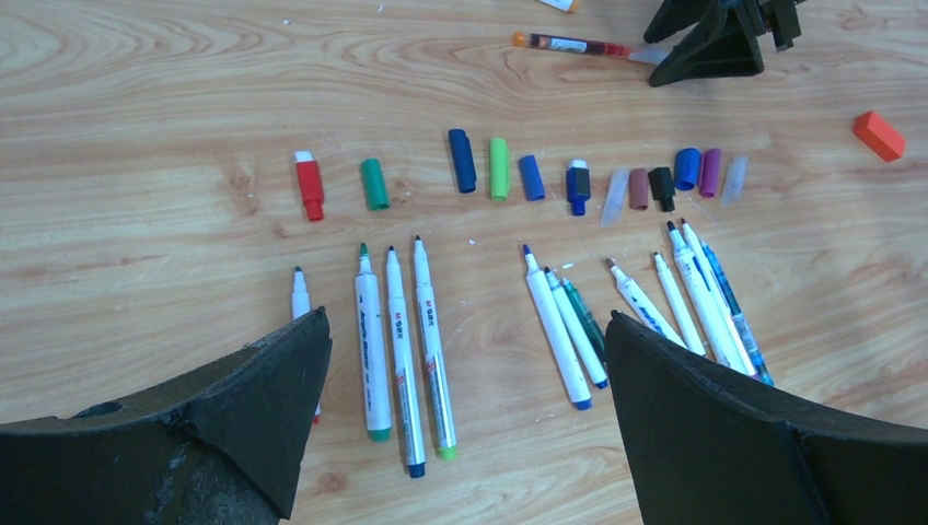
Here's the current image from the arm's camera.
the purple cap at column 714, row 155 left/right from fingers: Right 196 millimeters
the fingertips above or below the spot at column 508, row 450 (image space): Above
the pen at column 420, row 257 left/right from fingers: Left 30 millimeters
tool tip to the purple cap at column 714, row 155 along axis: 230 millimeters
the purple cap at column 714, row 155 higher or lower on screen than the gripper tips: Higher
